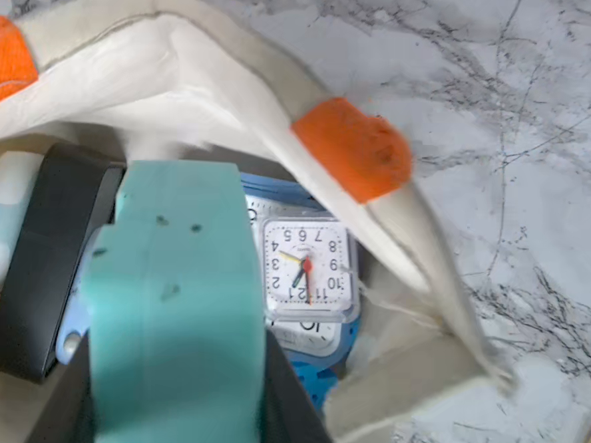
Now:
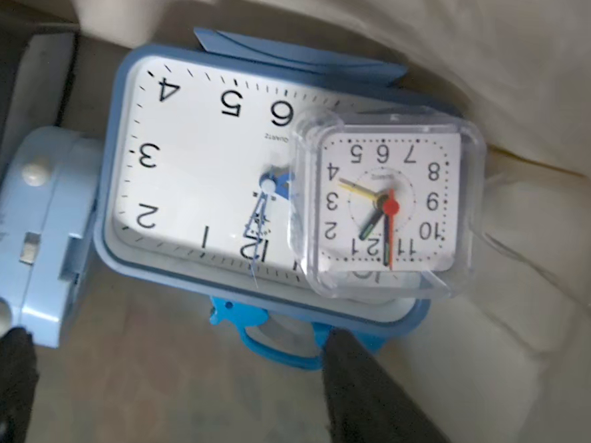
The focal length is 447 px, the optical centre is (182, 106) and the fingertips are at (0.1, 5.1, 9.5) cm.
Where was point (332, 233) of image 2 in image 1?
[277, 284]
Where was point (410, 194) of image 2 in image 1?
[320, 260]
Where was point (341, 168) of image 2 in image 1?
[279, 244]
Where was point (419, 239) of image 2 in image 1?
[328, 289]
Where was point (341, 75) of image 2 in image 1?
[280, 192]
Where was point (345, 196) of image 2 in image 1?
[283, 261]
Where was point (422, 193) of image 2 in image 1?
[327, 259]
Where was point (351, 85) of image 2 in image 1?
[285, 197]
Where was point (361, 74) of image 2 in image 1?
[295, 192]
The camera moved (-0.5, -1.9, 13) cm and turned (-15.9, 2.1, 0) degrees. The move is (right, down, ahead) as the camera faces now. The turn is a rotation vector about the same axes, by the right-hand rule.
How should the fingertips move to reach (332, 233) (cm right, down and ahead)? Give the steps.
Match in image 1: (277, 284)
Lens distortion: small, but non-square pixels can throw off triangulation
Estimated depth ~ 16.9 cm
Right of the camera ~ 5.7 cm
Down from the camera ~ 4.5 cm
From the fingertips = (right, down, depth) - fingertips = (5.7, 4.5, 16.9) - (0.1, 5.1, 9.5) = (5.6, -0.6, 7.4) cm
Between the fingers? no
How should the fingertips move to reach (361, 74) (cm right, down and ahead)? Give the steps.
Match in image 1: (295, 192)
Lens distortion: small
With the camera's turn undone = (295, 192) rotated by (15.9, -2.1, 0) degrees = (276, 67)
Disparity in x = 276 - 361 = -85 px
Pixels from centre = 276 - 182 = 94 px
Depth = (focal length * move right - pixels from centre * move ahead) / disparity = (447 * (-0.5) - 94 * 13) / (-85) = (-223.5 - 1222) / (-85) = -1445.5 / (-85) = 17.0 cm
Right of the camera = (x - centre x) * depth / focal length = (361 - 182) * 17.0 / 447 = 6.8 cm
Down from the camera = (y - centre y) * depth / focal length = (74 - 106) * 17.0 / 447 = -1.2 cm
From the fingertips = (right, down, depth) - fingertips = (6.8, -1.2, 17.0) - (0.1, 5.1, 9.5) = (6.7, -6.3, 7.5) cm
Between the fingers? no
